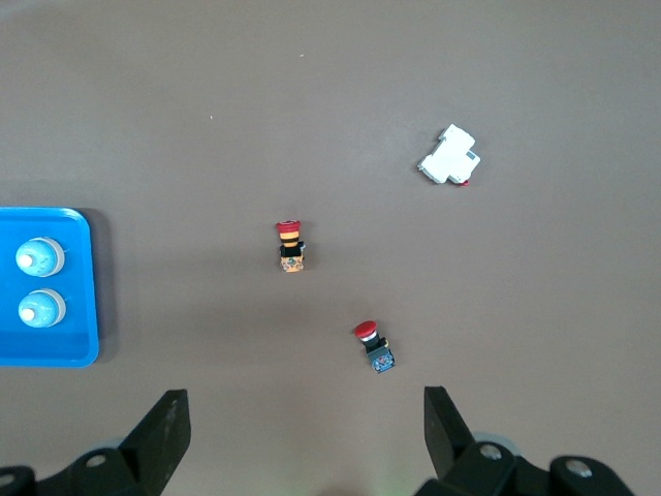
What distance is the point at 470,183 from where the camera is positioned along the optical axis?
61.9 centimetres

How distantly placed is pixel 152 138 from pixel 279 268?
0.285 metres

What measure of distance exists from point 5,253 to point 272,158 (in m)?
0.471

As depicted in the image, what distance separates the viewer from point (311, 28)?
593 mm

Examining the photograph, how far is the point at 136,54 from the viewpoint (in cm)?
60.6

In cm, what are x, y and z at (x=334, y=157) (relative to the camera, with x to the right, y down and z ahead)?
(0.2, -14.3, 62.1)

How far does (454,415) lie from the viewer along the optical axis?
4.85 inches

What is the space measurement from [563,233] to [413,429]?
408 mm

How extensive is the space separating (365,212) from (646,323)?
0.493m

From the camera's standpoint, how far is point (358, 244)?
63.9cm

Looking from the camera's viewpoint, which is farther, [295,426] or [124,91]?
[295,426]

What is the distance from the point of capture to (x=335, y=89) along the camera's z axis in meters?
0.606

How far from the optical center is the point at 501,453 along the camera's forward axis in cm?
10.2

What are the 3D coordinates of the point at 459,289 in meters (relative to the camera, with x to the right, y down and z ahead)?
(0.204, 0.065, 0.645)

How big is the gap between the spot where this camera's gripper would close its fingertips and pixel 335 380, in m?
0.537

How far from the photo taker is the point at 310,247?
643 mm

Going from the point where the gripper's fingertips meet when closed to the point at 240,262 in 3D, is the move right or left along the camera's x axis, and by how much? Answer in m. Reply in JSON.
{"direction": "left", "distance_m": 0.140}

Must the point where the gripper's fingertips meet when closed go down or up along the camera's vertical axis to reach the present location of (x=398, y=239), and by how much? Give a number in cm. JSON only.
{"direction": "up", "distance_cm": 7.6}

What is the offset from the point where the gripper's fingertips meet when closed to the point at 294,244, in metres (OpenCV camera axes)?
(-0.047, -0.068, 0.453)

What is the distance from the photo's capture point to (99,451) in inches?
4.19

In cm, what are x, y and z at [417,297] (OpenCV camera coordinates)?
(13.8, 7.7, 64.9)

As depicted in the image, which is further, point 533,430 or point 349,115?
point 533,430

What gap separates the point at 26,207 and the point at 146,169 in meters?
0.215

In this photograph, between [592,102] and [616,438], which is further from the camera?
[616,438]

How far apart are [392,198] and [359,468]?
474mm
